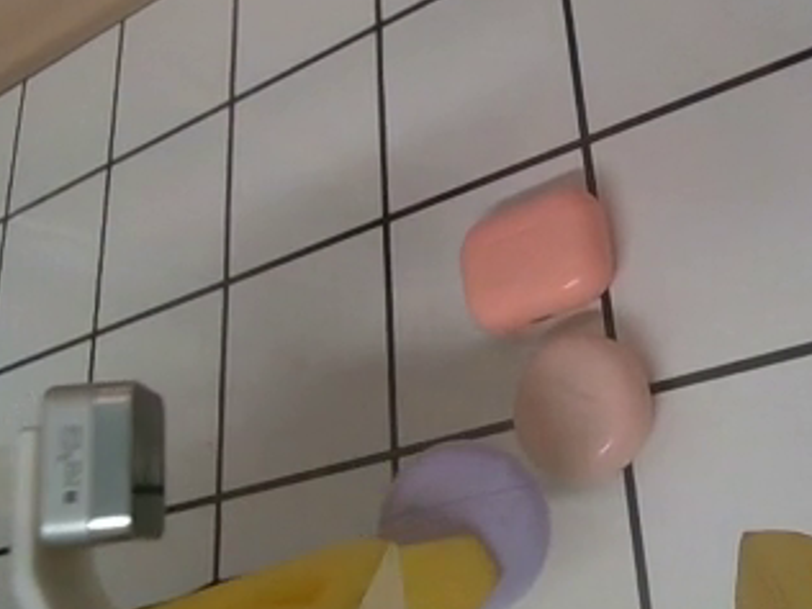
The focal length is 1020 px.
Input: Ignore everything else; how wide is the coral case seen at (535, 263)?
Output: 5.8 cm
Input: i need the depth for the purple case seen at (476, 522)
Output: 28.9 cm
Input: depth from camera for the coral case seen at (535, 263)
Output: 35.9 cm
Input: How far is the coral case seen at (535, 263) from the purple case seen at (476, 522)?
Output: 10.1 cm
